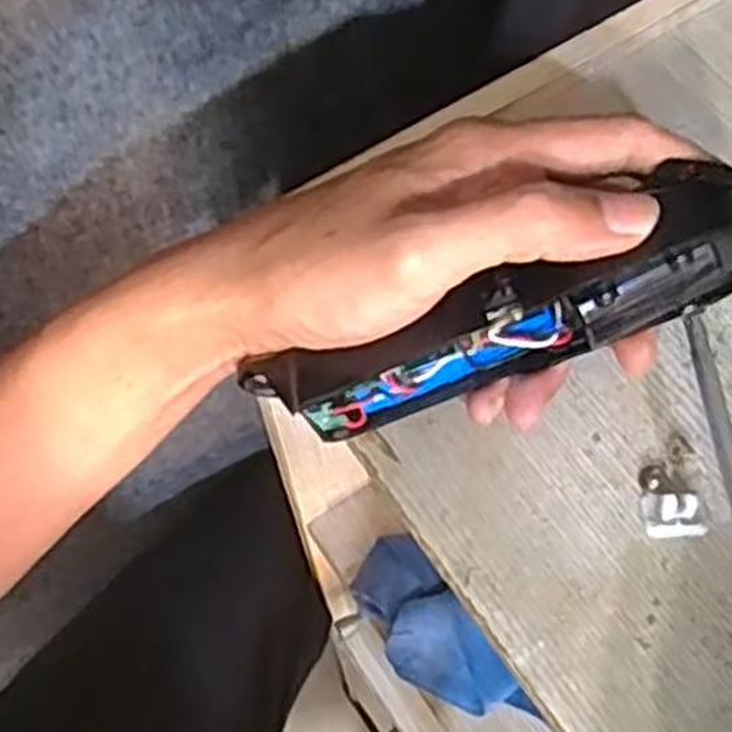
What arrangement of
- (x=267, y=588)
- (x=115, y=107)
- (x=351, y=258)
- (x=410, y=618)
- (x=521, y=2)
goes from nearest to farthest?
(x=351, y=258) → (x=521, y=2) → (x=115, y=107) → (x=410, y=618) → (x=267, y=588)

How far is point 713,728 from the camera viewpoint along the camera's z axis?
11.10 inches

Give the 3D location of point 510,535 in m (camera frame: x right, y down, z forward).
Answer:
(0.046, 0.054, 0.313)

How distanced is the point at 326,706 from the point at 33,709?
58.0 cm

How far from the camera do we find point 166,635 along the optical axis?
62.4 cm

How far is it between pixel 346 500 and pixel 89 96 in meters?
0.281

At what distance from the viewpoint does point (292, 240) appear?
0.289 meters

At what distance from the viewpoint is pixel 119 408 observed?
32.9 cm

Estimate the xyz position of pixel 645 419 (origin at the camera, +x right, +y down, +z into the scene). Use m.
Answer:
(0.093, 0.018, 0.329)

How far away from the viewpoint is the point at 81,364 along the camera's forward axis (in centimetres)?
31.9

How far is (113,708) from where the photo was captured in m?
0.608

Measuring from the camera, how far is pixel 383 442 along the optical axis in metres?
0.329

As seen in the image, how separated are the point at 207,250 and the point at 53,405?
0.075 metres

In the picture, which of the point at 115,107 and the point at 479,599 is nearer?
the point at 479,599

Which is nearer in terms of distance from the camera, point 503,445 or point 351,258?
point 351,258

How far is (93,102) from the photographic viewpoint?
0.432 metres

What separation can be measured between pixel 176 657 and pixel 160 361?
0.360 metres

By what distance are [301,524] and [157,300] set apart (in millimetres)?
311

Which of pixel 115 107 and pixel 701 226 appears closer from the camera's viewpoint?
pixel 701 226

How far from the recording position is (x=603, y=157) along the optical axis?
29.4cm

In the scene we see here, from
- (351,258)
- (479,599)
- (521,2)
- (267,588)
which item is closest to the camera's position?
(351,258)

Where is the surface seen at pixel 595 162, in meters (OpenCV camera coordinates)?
(0.068, -0.060, 0.294)

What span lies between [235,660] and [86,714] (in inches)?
3.73
